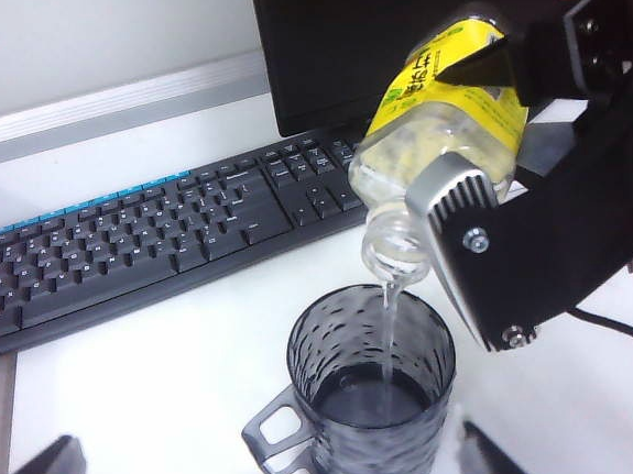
Q: What distance separates pixel (2, 172) from the camera? Answer in a sentence.
A: Pixel (2, 172) sits about 43.1 cm away.
Q: Does the gap between the lens and the dark dimpled cup at (372, 409) exceed 70 cm? (yes/no)
A: No
Q: Distance from camera: which is greater, pixel (170, 217) or pixel (65, 403)? Answer in a sentence.
A: Pixel (170, 217) is farther.
